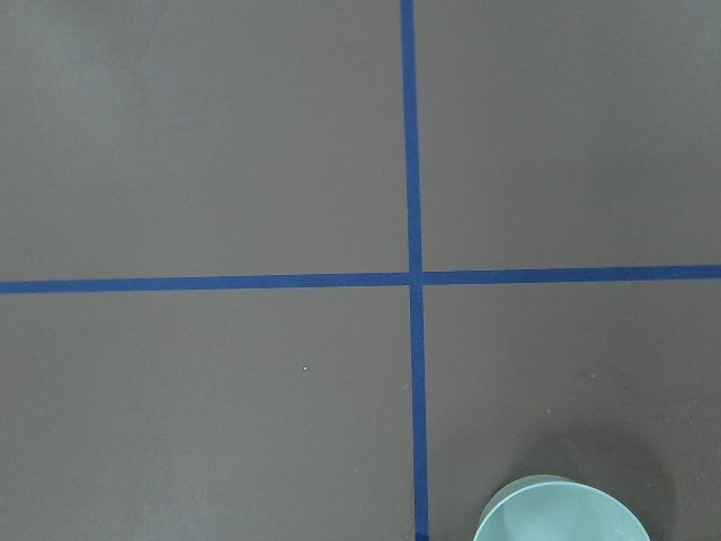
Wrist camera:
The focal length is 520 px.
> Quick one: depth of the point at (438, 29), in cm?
40.0 centimeters
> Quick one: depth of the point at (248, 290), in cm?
41.0 centimeters
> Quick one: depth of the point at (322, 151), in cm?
40.6 centimeters
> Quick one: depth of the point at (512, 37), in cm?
39.4 centimeters
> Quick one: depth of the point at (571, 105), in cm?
39.0 centimeters
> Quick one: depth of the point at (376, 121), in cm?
40.3 centimeters
